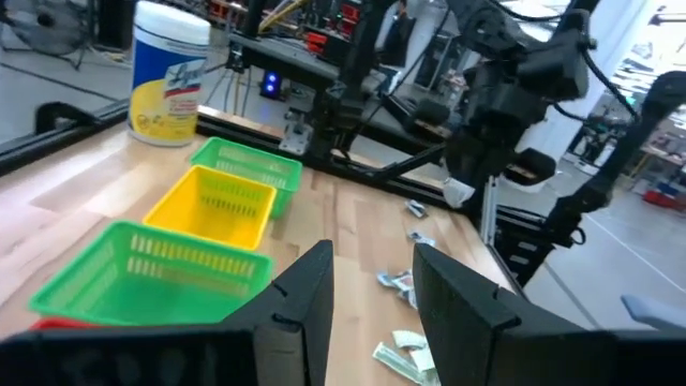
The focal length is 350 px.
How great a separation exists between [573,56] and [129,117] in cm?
65.4

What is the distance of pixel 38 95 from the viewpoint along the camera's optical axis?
2.491 m

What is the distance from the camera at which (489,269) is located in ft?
1.992

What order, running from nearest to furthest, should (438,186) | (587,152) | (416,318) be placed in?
1. (416,318)
2. (438,186)
3. (587,152)

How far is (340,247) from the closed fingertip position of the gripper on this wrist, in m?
0.407

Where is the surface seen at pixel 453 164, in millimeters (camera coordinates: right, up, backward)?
(134, 40, -431)

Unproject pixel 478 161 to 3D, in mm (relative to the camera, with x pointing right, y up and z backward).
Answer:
(159, 42, -415)

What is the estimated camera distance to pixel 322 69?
1036 millimetres

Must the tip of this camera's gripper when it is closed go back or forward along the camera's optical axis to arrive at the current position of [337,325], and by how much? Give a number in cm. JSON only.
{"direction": "forward", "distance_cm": 26.8}

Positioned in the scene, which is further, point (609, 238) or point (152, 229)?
point (609, 238)

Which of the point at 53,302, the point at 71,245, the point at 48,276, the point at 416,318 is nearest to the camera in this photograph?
the point at 53,302

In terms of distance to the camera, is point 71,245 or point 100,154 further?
point 100,154

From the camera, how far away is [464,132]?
1.345 feet

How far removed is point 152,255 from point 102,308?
59mm

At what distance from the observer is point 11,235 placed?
1.109ft

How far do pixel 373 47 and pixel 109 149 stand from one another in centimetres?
46.7

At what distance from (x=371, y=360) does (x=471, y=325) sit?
1.037ft

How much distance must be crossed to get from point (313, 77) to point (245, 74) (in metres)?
0.303

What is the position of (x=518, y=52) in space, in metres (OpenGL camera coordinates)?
(0.213, 0.178, -0.425)

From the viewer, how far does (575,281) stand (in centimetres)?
271.2

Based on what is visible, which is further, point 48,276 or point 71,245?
point 71,245

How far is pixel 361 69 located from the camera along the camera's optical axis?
63.9 cm

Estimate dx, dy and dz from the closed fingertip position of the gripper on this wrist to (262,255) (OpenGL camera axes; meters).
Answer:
(-0.093, -0.040, -0.235)

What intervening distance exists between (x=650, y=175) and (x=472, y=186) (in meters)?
5.914

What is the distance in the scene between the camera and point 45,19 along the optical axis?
3120mm

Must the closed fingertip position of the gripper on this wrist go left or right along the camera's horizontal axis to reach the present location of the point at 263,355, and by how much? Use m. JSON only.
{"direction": "left", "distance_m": 0.020}

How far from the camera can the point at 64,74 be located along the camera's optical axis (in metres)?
2.956
